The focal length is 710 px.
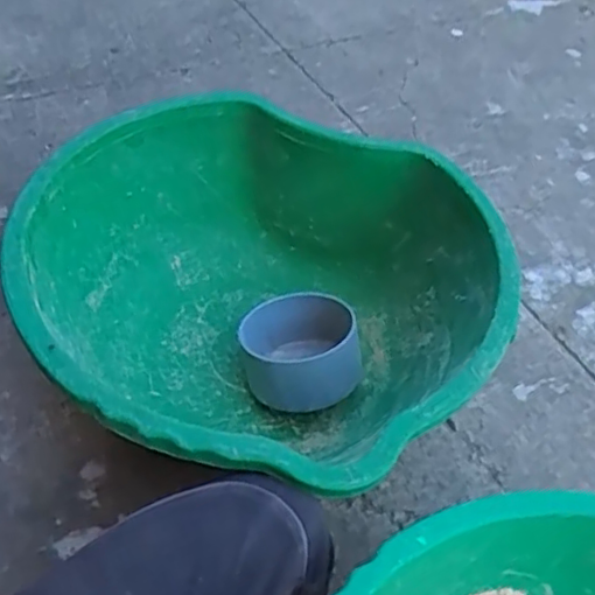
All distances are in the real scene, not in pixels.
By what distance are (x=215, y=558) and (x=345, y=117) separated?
849mm

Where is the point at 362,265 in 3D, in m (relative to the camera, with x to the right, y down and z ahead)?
(0.077, -0.038, 0.845)

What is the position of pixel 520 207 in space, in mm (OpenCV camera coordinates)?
(322, -131, 1033)

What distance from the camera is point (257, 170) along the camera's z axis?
2.756ft

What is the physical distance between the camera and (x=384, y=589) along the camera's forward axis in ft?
1.541

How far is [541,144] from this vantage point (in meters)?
1.149

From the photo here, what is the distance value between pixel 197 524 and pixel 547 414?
1.577 ft

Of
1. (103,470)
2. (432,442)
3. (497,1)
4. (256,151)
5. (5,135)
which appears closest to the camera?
(103,470)

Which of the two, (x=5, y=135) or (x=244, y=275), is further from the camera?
(x=5, y=135)

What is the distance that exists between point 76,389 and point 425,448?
1.276 ft

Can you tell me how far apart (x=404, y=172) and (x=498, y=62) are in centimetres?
66.7

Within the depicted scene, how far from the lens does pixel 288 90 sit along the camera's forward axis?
119.0 cm

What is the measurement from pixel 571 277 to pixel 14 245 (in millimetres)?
698

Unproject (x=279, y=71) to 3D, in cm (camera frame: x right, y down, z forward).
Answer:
(-3.1, -39.0, 121.3)

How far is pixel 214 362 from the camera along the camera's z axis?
2.583 ft

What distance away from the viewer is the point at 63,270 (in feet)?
2.295

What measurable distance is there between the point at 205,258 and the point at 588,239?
537mm

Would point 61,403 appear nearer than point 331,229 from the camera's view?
Yes

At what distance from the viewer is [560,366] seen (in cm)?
84.3

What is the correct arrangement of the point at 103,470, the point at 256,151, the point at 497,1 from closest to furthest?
1. the point at 103,470
2. the point at 256,151
3. the point at 497,1

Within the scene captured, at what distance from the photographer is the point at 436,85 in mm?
1229

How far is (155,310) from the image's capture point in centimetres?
81.6

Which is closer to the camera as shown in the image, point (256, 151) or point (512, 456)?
point (512, 456)
